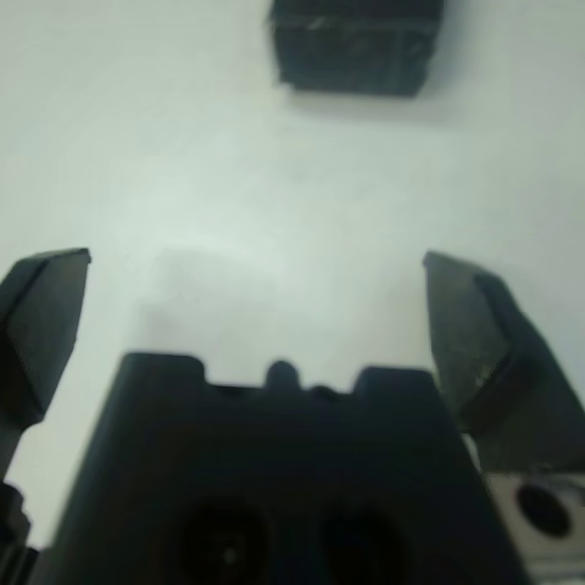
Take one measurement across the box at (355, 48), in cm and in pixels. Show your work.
Actual size ≈ 5.5 cm
Edge pixels: (273, 48), (434, 48)
Apparent size = 434 - 273 = 161 px
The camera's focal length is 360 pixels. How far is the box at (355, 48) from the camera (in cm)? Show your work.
Distance = focal length × actual size / apparent size = 360 × 5.5 / 161 = 12.3 cm
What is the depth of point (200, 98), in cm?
15.4
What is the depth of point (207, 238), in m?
0.137
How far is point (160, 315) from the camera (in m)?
0.134
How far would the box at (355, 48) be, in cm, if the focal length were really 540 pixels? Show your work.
Distance = focal length × actual size / apparent size = 540 × 5.5 / 161 = 18.4 cm
